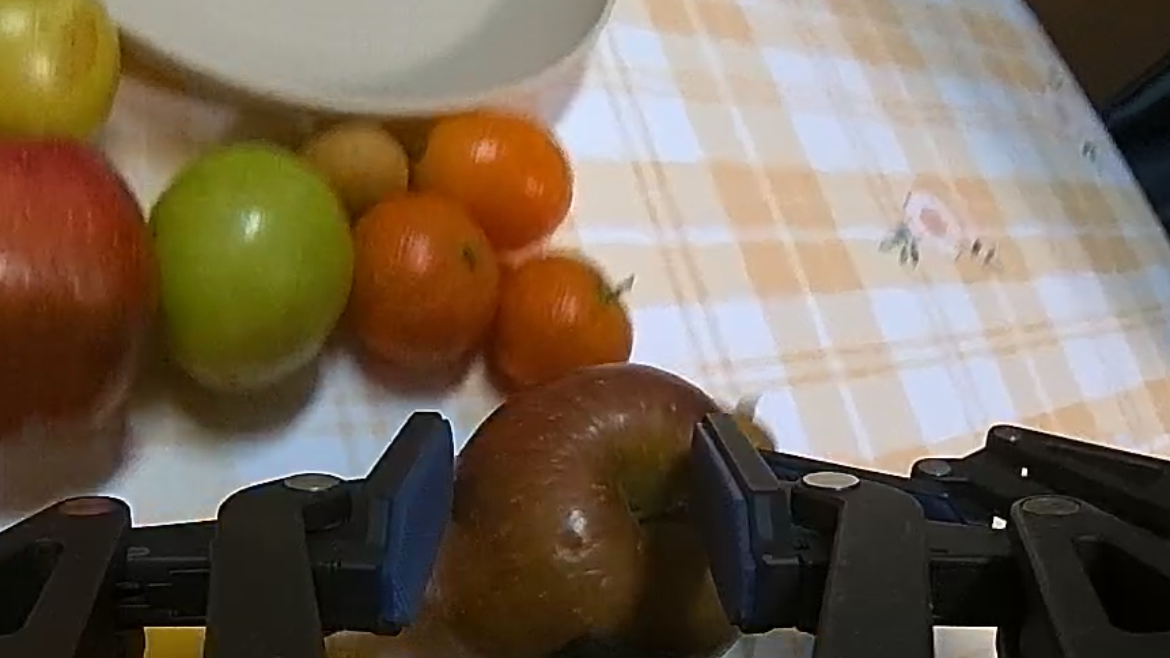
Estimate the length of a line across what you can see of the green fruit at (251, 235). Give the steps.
Actual span ≈ 4.9 cm
Opposite edges: (240, 142), (269, 385)
Span in the image = √((269 − 240)² + (385 − 142)²) = 245 px
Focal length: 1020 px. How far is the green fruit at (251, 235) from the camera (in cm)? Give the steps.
Distance from the camera = focal length × actual span ÷ span in the image = 1020 × 4.9 ÷ 245 = 20.4 cm
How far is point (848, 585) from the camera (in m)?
0.082
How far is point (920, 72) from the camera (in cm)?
43.0
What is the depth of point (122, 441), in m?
0.194
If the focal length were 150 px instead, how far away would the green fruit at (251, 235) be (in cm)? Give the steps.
Distance from the camera = focal length × actual span ÷ span in the image = 150 × 4.9 ÷ 245 = 3.0 cm
